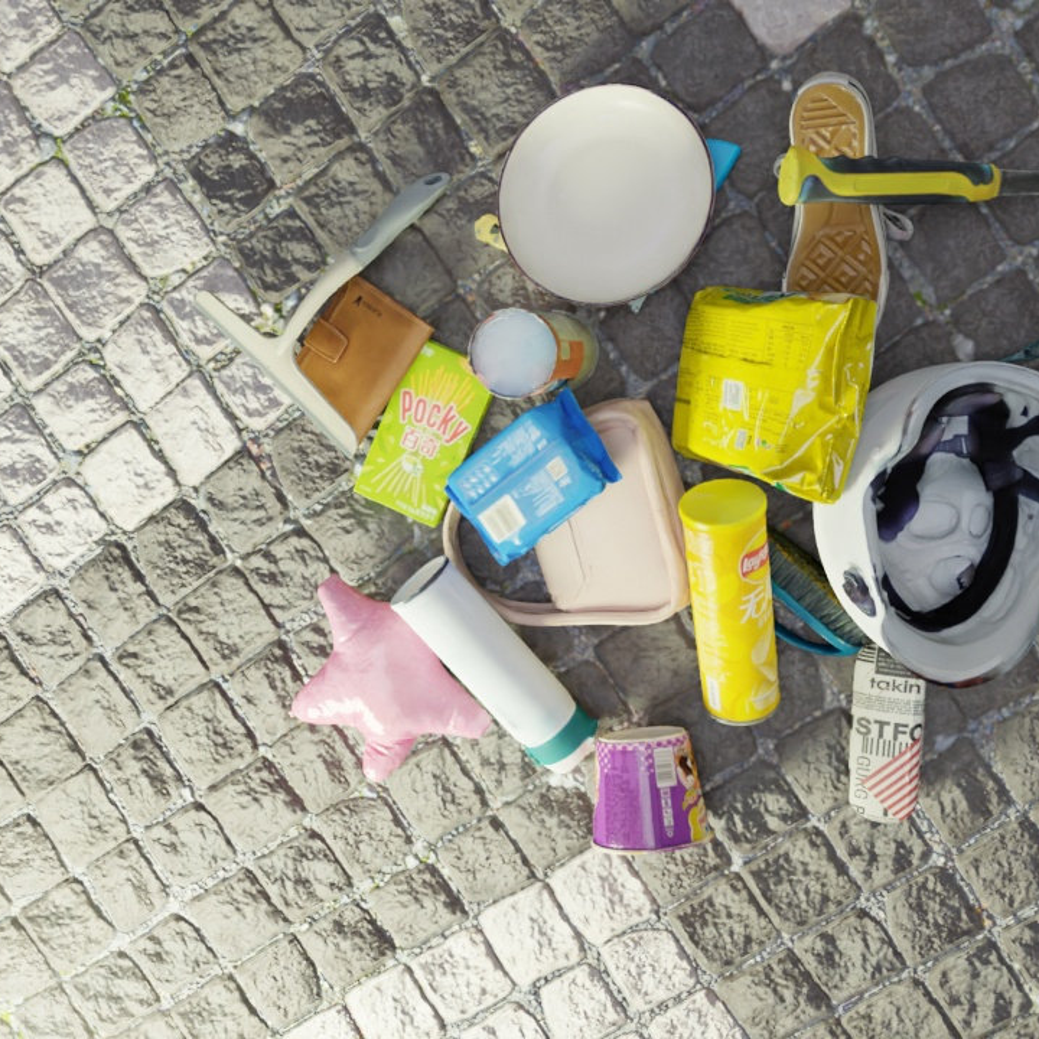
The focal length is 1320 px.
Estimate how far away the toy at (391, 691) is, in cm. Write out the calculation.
Edges: (324, 579), (475, 738)
Real span across the line of sight ≈ 20.3 cm
Apparent span = √((475 - 324)² + (738 - 579)²) = 219 px
Distance = focal length · real span / apparent span = 1320 · 20.3 / 219 = 122.4 cm
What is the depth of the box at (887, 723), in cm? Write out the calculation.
Edges: (884, 651), (876, 822)
Real span across the line of sight ≈ 15.0 cm
Apparent span = √((884 - 876)² + (822 - 651)²) = 171 px
Distance = focal length · real span / apparent span = 1320 · 15.0 / 171 = 115.8 cm
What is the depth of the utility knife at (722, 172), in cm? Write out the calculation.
Edges: (718, 139), (635, 313)
Real span across the line of sight ≈ 16.8 cm
Apparent span = √((718 - 635)² + (313 - 139)²) = 193 px
Distance = focal length · real span / apparent span = 1320 · 16.8 / 193 = 114.9 cm
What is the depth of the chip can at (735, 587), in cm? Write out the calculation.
Edges: (720, 478), (737, 725)
Real span across the line of sight ≈ 21.0 cm
Apparent span = √((737 - 720)² + (725 - 478)²) = 248 px
Distance = focal length · real span / apparent span = 1320 · 21.0 / 248 = 111.8 cm
